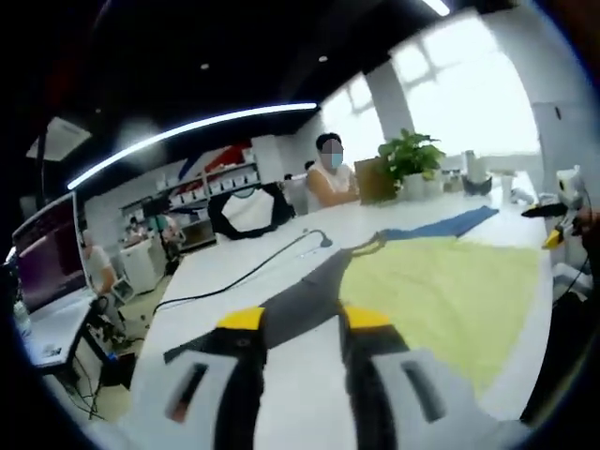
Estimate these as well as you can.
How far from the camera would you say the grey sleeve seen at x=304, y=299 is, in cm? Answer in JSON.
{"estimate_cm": 33.5}

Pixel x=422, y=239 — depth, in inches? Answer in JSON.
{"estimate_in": 17.1}

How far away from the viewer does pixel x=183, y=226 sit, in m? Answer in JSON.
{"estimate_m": 4.260}

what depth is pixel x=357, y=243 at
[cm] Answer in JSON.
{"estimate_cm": 54.4}

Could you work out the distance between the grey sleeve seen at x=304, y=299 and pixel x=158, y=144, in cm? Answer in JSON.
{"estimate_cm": 525.5}

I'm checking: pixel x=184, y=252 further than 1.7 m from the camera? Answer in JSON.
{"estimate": true}

